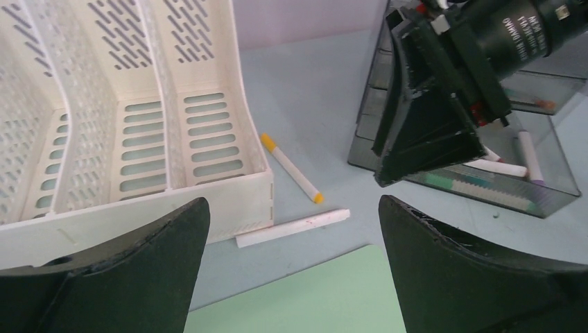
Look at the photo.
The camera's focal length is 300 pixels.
Check whether the white marker at (x=309, y=189) sits less than 8.6 cm away from the jaw tips.
1. Yes
2. No
2.
